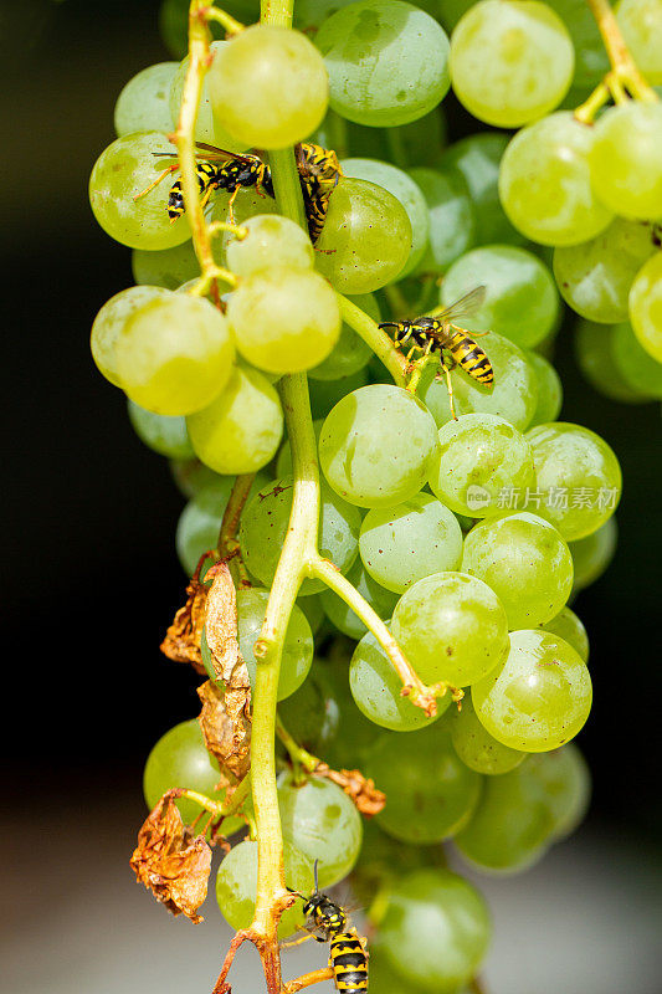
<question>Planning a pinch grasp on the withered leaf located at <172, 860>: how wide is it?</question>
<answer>9 millimeters</answer>
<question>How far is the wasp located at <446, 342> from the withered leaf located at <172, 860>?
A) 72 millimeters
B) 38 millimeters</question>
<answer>A</answer>
